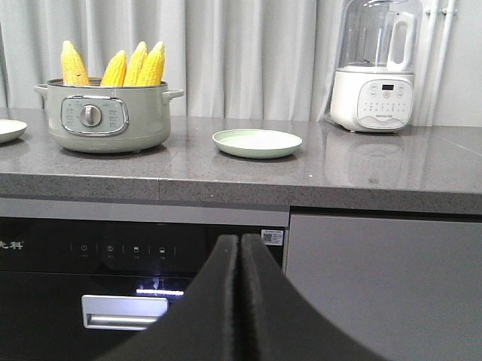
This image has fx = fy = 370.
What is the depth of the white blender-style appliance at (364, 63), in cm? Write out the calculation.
Actual span ≈ 21.2 cm
Endpoints: (339, 61), (413, 68)
Span in pixels = sqrt((413 - 339)^2 + (68 - 61)^2) = 74 px
Distance = focal length * actual span / span in pixels = 370 * 21.2 / 74 = 106.0 cm
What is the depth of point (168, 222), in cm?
66.3
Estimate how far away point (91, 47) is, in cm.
115.5
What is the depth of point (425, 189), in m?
0.63
